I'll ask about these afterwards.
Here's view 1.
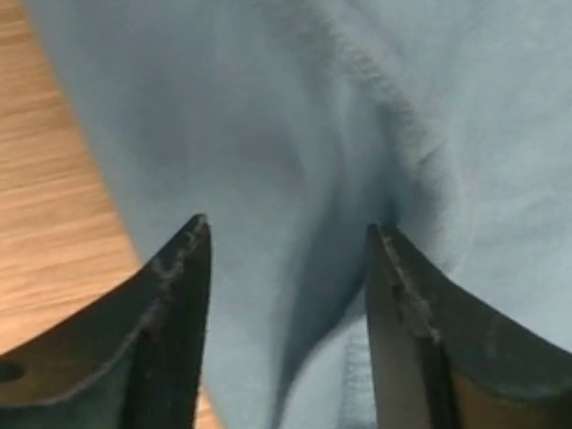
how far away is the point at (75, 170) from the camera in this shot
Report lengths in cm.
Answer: Roughly 16.8 cm from the viewpoint.
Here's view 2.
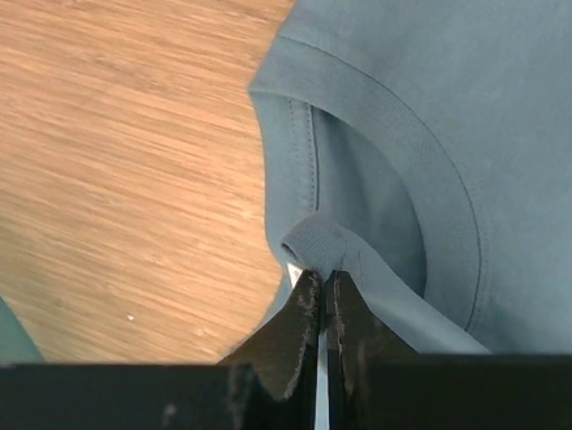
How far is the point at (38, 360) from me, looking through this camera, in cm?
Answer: Looks like 31.2 cm.
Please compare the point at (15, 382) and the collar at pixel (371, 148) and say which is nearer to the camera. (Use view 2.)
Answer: That's the point at (15, 382).
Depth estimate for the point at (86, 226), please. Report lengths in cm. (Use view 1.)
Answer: Approximately 17.5 cm.
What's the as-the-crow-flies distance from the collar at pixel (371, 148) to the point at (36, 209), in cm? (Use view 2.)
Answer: It comes to 18.6 cm.
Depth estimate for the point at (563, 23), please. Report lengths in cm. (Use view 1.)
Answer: It's 17.4 cm away.
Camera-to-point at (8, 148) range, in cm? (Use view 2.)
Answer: About 27.9 cm from the camera.
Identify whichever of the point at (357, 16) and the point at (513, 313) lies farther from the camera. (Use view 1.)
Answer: The point at (513, 313) sits farther back.
